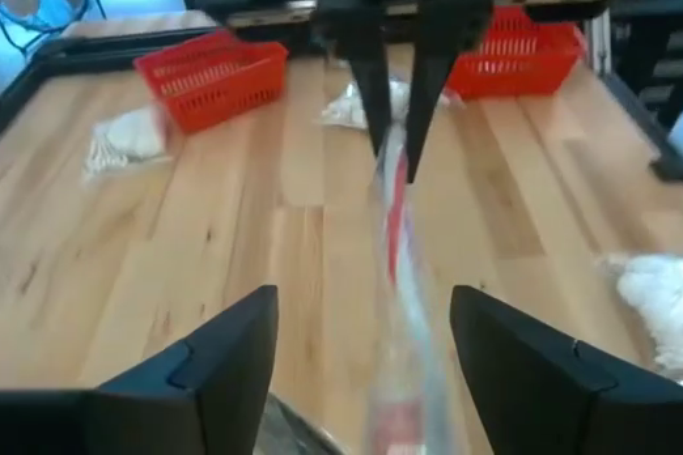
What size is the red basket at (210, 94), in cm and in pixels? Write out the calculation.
Real span ~ 15.0 cm
Opposite edges: (157, 98), (287, 52)
Span in the image = sqrt((287 - 157)**2 + (98 - 52)**2) = 138 px
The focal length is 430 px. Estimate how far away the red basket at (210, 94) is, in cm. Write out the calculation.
Distance = focal length * real span / span in the image = 430 * 15.0 / 138 = 46.7 cm
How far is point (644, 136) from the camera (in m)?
0.412
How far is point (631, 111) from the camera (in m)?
0.440
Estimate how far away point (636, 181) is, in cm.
37.6
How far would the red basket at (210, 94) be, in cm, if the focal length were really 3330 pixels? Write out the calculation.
Distance = focal length * real span / span in the image = 3330 * 15.0 / 138 = 362.0 cm
